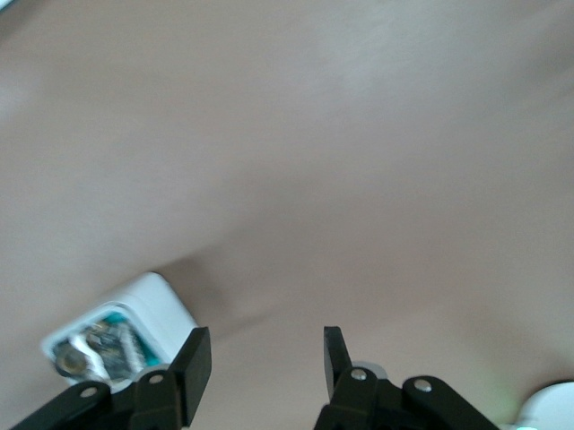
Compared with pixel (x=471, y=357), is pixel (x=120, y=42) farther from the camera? No.
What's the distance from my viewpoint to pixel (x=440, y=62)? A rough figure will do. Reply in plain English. The image puts pixel (x=440, y=62) at a depth of 46 cm.
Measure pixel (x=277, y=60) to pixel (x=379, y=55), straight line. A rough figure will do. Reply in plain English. As the crow flies, pixel (x=277, y=60) to pixel (x=379, y=55) is 14 cm.
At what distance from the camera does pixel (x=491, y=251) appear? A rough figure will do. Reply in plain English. Pixel (x=491, y=251) lies at roughly 52 cm from the camera.
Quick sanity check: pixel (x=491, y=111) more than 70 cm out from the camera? No.
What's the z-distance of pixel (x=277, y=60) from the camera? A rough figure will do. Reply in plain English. The distance between the lens and pixel (x=277, y=60) is 47 cm.
